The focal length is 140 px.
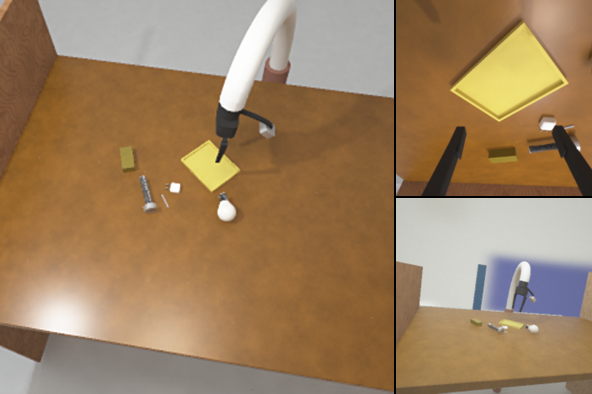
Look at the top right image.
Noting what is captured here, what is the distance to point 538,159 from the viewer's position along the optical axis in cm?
43.0

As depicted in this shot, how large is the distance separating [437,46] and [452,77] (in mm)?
51

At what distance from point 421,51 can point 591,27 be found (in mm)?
219

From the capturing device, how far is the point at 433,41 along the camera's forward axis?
7.06 inches

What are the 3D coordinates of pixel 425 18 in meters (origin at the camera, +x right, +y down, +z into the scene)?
(-0.078, -0.091, 0.161)

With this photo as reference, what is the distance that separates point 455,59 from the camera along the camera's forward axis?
0.640 ft

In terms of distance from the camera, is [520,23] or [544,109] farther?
[544,109]

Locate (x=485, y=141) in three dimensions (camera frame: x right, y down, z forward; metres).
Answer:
(-0.023, 0.116, 0.360)

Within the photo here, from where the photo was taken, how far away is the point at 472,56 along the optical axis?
190 millimetres

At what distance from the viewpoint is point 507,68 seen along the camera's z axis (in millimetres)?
197

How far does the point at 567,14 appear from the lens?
5.81 inches

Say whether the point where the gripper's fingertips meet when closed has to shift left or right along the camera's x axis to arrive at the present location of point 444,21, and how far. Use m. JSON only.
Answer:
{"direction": "left", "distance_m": 0.073}

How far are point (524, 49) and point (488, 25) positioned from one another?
0.055 m

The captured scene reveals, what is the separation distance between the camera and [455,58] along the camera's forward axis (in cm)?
19.5

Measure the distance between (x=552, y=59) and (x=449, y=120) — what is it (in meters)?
0.235

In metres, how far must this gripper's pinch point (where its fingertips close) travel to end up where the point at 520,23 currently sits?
0.120

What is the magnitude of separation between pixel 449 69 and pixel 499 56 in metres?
0.079

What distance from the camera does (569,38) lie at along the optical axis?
0.165 m

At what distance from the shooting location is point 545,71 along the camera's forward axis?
197mm

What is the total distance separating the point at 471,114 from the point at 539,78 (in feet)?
0.501

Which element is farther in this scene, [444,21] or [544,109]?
[544,109]

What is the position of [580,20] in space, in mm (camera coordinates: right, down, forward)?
(100, -89, 151)

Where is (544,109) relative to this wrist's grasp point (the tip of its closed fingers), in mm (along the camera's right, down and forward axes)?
(85, -8, 126)
